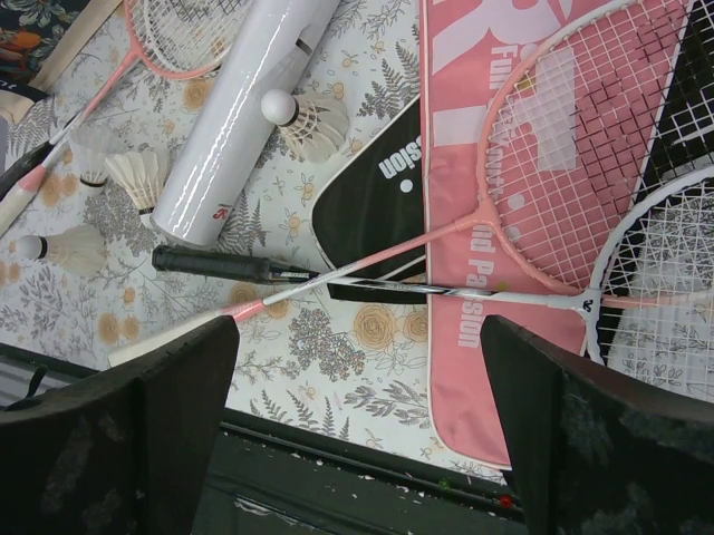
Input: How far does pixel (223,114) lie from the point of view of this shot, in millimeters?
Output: About 389 mm.
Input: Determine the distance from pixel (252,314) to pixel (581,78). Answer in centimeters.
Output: About 32.0 cm.
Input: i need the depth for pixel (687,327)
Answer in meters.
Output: About 0.290 m.
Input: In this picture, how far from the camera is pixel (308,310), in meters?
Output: About 0.415 m.
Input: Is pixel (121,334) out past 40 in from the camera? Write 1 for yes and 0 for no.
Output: 0
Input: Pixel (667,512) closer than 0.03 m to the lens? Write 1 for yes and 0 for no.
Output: 0
